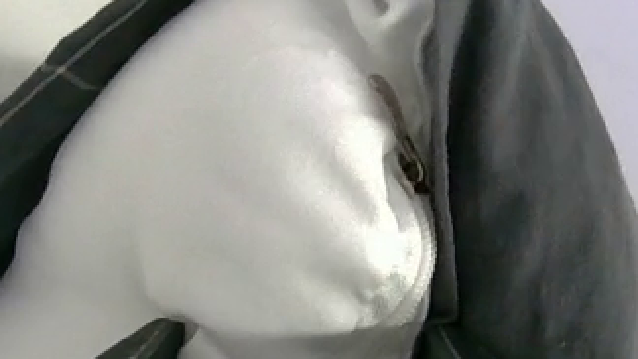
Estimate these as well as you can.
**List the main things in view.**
White fabric item, zipper, dark grey fabric

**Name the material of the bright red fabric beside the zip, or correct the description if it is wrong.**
No red fabric; it's white and dark grey.

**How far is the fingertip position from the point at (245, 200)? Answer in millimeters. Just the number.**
32

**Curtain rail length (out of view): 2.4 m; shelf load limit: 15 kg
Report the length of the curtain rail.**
The curtain rail is 2.4 m long.

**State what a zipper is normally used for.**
A zipper is used to open and close an opening in fabric.

